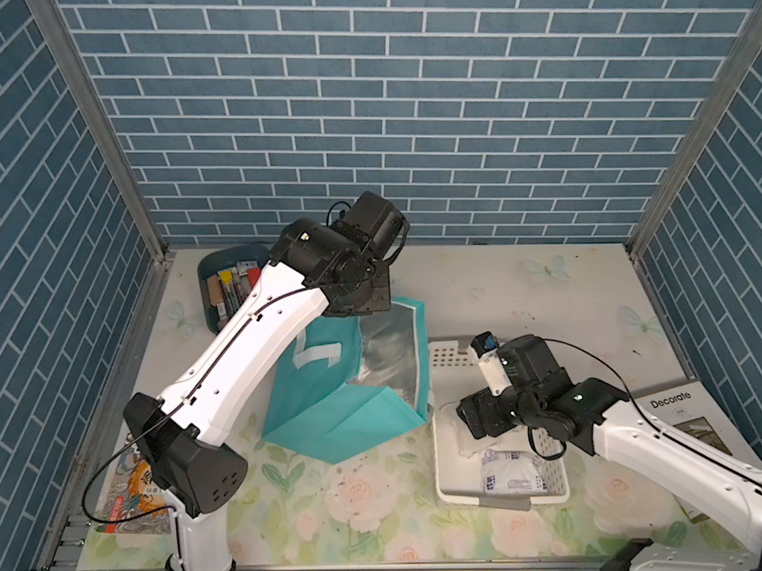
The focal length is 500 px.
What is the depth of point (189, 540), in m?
0.559
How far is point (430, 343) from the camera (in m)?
0.955
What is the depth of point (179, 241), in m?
1.260
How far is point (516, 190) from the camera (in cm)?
114.6
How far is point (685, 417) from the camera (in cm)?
91.4
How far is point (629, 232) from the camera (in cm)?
125.2
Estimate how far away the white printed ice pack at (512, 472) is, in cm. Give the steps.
Endpoints: (481, 472), (544, 472)
Physical span ~ 10.5 cm
Span in pixels = 544 - 481 = 63 px
Depth = focal length * physical span / span in pixels = 500 * 10.5 / 63 = 83.3 cm
